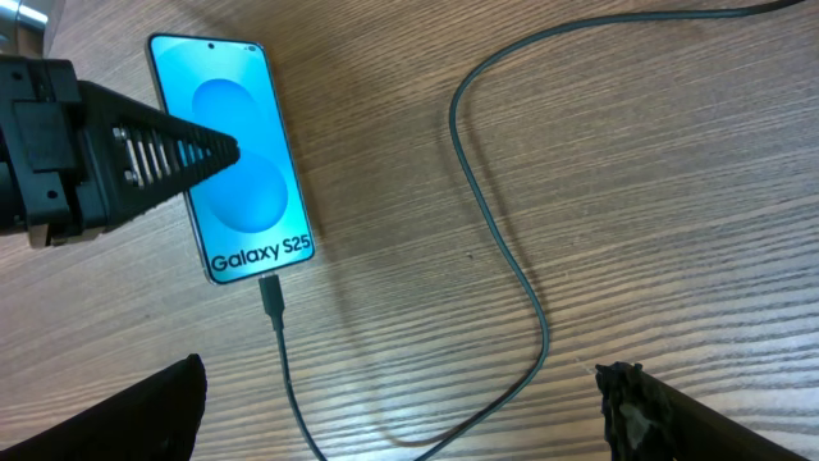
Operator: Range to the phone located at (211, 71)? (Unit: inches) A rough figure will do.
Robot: 10
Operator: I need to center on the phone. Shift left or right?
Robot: left
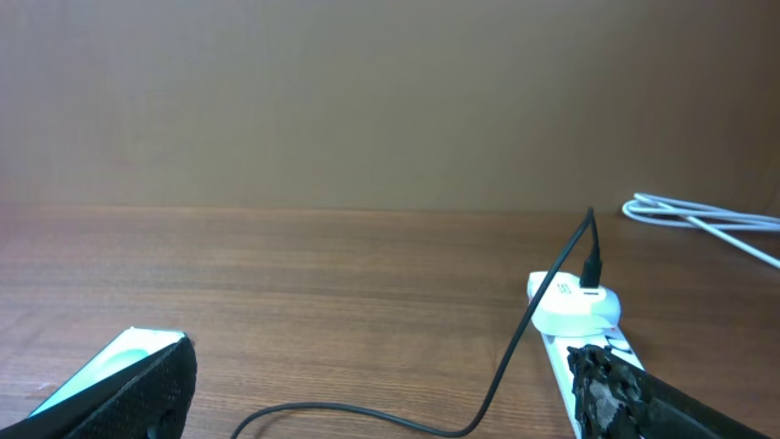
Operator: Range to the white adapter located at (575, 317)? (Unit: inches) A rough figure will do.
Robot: 13
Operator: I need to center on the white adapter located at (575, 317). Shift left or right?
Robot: right
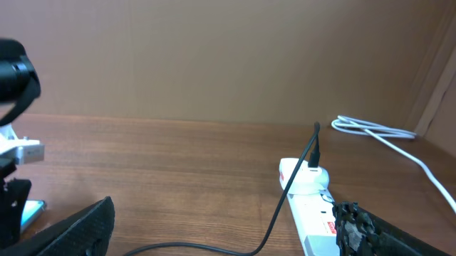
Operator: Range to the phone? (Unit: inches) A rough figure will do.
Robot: 13
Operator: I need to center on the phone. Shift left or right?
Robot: left
